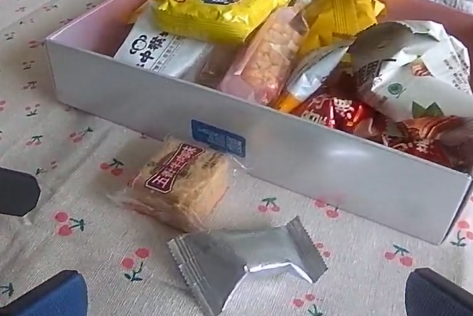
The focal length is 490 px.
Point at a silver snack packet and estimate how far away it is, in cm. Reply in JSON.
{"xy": [218, 260], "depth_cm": 19.4}
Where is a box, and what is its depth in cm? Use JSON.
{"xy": [417, 197], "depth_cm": 21.8}
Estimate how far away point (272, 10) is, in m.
0.290
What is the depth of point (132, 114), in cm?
27.7
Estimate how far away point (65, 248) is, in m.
0.215
